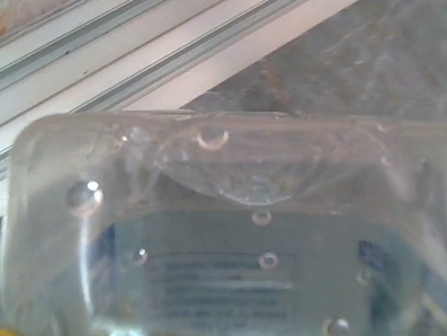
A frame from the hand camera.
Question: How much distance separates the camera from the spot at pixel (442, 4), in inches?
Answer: Somewhere near 7.6in.

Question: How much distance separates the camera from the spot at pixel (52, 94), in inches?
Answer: Somewhere near 7.8in.

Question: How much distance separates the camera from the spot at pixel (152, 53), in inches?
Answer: Somewhere near 7.7in.

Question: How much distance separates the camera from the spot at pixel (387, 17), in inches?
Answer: Somewhere near 7.4in.

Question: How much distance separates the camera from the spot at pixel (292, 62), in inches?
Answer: Somewhere near 7.2in.

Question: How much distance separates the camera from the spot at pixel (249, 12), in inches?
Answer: Somewhere near 7.7in.

